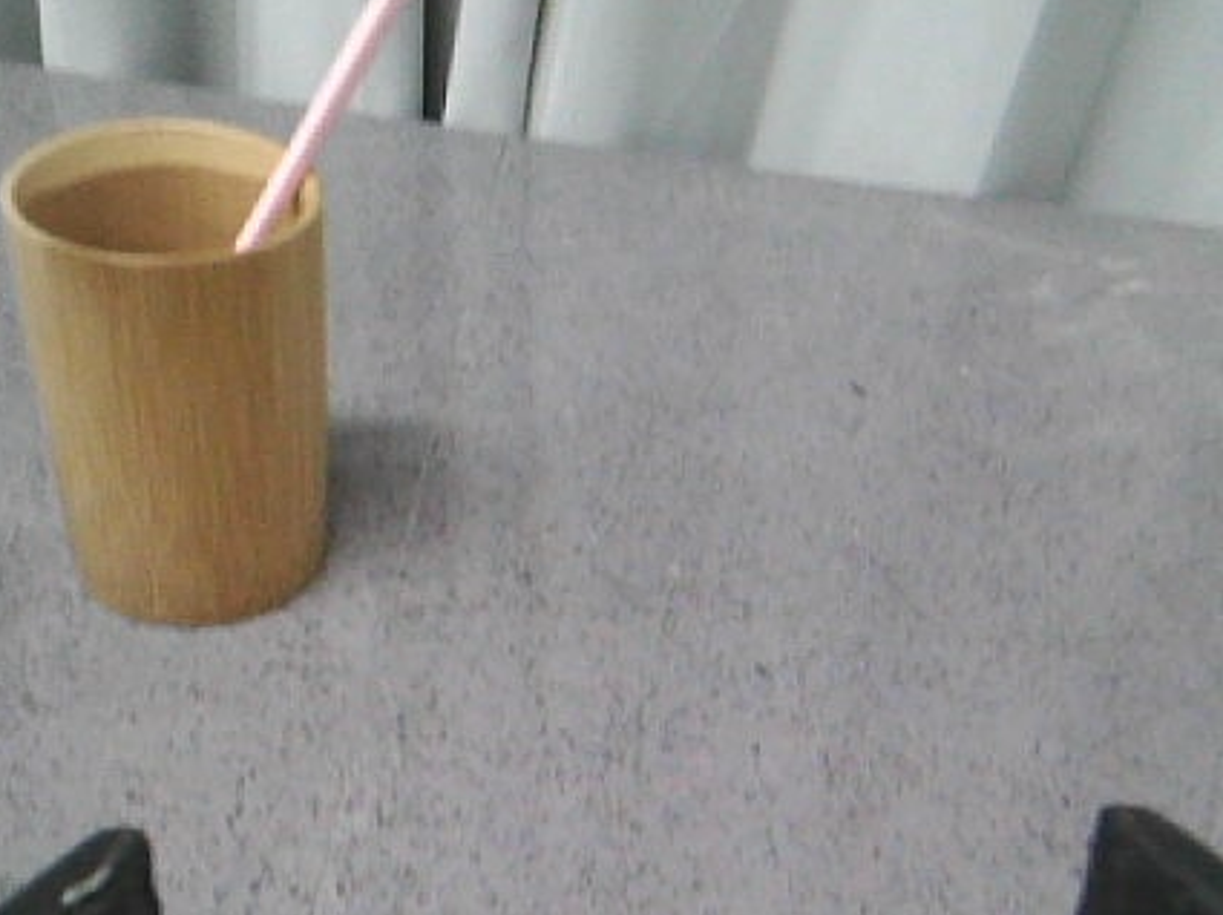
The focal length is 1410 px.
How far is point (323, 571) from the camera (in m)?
0.463
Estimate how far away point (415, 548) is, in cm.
47.7
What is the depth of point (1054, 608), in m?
0.494
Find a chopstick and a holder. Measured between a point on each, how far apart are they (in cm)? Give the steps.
Chopstick: at (361, 50), depth ≈ 38.4 cm
Holder: at (174, 378), depth ≈ 37.4 cm
Difference in the image plane ≈ 10.1 cm
Depth difference = 38.4 − 37.4 = 1.0 cm
Distance = √(difference in the image plane² + depth difference²) = √(10.1² + 1.0²) = 10.1 cm
